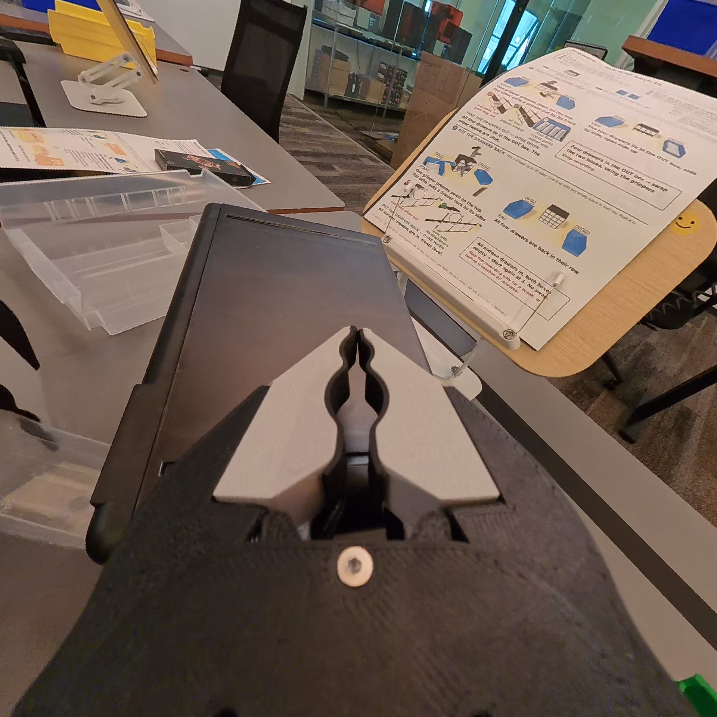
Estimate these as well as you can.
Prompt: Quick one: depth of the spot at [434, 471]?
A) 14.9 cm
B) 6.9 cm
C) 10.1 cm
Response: B

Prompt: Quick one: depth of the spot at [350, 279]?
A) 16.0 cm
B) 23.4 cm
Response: B

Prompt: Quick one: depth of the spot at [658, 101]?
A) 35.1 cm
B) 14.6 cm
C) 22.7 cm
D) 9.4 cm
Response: A

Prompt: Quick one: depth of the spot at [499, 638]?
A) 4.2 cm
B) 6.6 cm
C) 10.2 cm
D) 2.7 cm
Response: A

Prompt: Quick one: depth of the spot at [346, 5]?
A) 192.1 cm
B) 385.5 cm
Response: B

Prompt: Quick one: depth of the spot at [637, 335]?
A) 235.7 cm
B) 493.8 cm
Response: A

